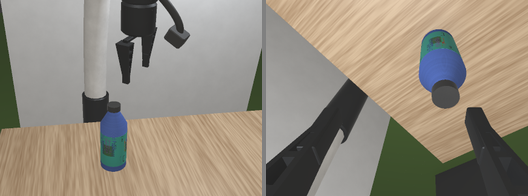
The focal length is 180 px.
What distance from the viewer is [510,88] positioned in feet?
1.146

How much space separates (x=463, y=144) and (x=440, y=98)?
325 millimetres

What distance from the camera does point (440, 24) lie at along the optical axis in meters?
0.295

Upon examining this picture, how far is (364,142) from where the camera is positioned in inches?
30.83

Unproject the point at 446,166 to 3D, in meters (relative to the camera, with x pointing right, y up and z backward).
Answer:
(0.435, -0.578, -1.581)

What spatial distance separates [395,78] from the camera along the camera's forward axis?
376 mm

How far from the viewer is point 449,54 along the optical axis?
209mm

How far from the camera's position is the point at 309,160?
96mm

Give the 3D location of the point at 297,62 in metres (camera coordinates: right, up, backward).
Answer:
(-0.382, 0.143, -0.719)

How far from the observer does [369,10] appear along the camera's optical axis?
0.987 ft

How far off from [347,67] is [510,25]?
321mm

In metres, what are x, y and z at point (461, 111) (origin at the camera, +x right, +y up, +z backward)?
(0.150, -0.030, -0.402)

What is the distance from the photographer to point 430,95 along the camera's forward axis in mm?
389

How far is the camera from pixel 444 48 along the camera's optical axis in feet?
0.730
